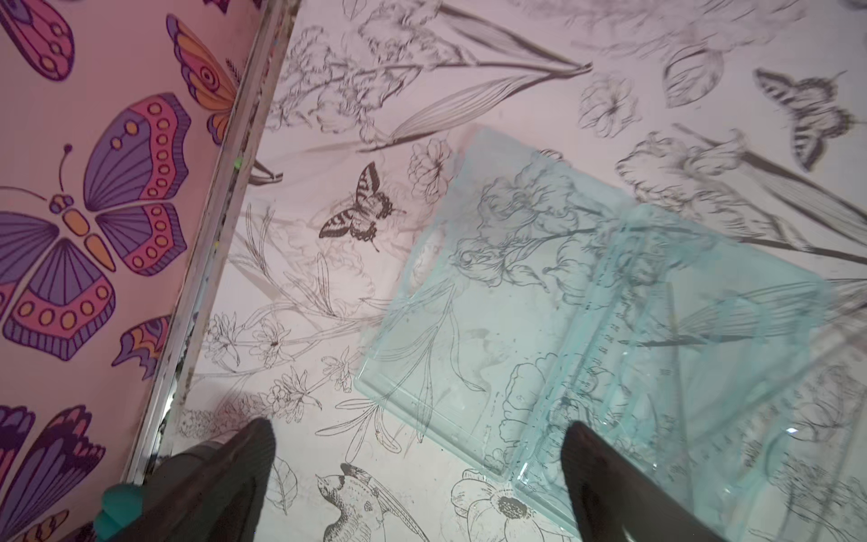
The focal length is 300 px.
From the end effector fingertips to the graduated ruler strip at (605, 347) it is 22.7 centimetres.
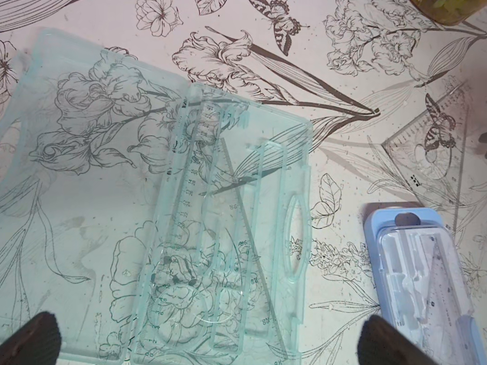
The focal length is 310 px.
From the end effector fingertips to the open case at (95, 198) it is 21.1 centimetres.
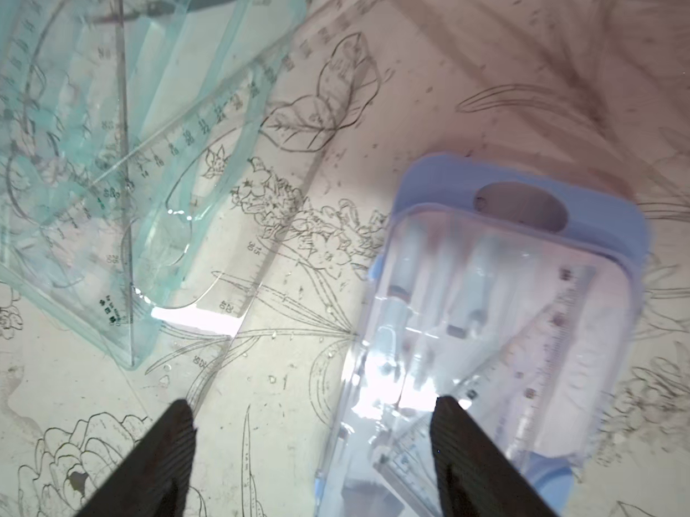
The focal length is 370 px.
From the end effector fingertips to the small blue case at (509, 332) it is 11.1 centimetres.
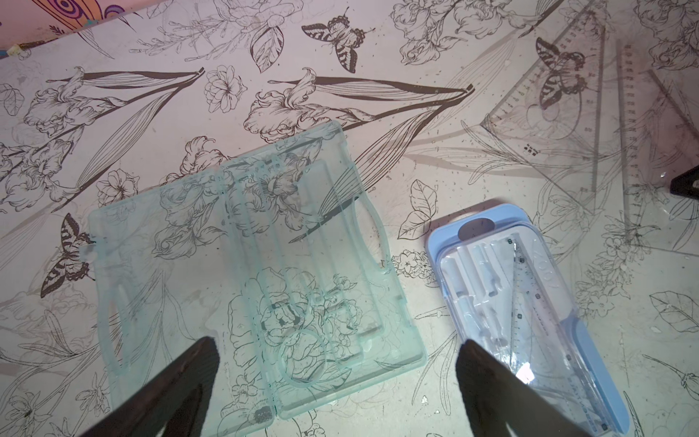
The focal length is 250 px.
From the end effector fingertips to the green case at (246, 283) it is 19.9 centimetres.
